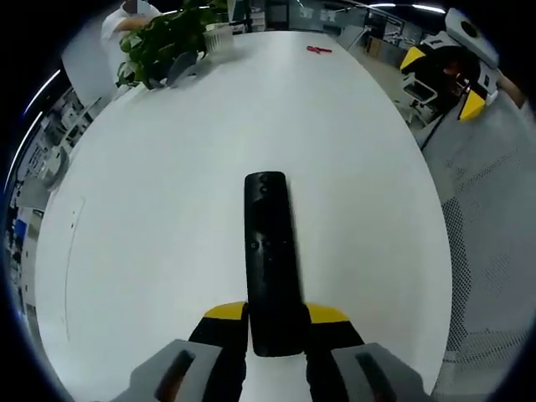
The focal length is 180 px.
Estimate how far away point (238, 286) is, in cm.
13.0
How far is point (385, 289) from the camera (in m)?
0.12
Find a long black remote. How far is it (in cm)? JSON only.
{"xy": [278, 310], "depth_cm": 10.5}
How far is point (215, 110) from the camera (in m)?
0.23
